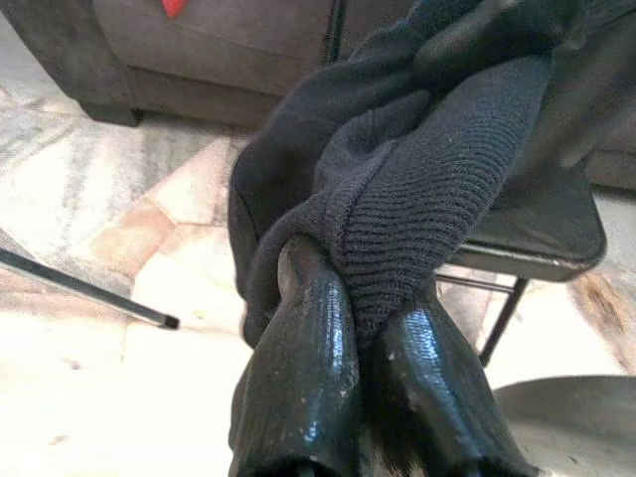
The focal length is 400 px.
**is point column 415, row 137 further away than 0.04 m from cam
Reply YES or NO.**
YES

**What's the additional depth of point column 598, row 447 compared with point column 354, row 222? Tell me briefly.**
It's 0.215 m deeper.

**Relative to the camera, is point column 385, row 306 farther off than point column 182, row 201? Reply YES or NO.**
NO

